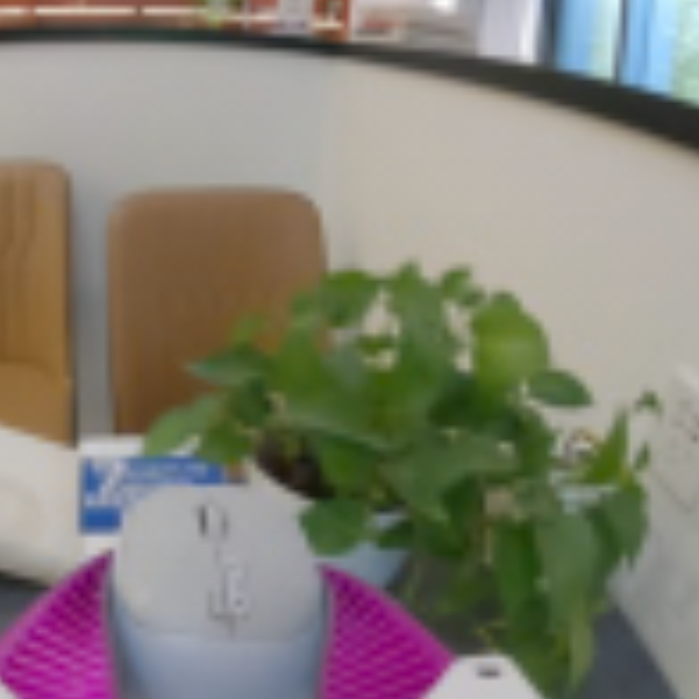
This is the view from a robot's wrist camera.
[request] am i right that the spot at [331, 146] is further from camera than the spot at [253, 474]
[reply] Yes
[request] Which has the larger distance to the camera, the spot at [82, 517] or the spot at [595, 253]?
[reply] The spot at [595, 253] is the more distant one.
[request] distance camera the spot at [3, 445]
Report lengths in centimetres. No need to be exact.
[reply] Looks like 49 centimeters.
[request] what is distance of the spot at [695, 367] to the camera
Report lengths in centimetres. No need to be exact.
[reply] 48 centimeters, roughly.
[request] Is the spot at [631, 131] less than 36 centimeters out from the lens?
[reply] No
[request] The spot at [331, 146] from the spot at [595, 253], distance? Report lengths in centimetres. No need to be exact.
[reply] Straight line: 88 centimeters.
